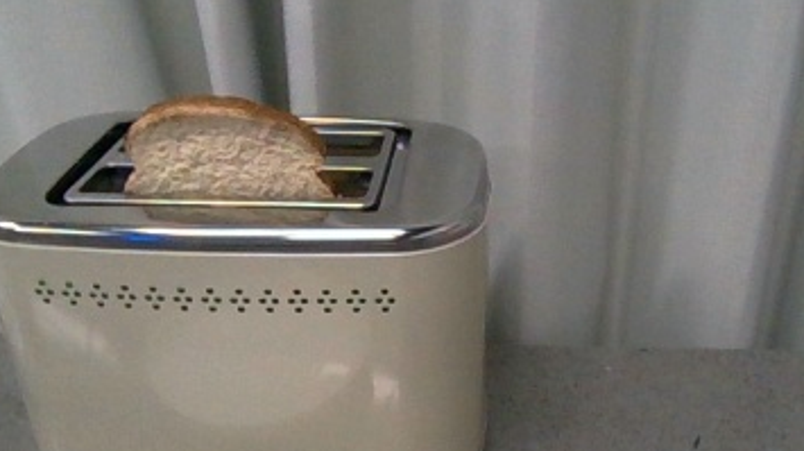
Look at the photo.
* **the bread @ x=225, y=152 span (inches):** 4
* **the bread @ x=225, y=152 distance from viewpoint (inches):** 16
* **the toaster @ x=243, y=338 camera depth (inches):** 17
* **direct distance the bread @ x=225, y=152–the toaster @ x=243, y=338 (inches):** 3
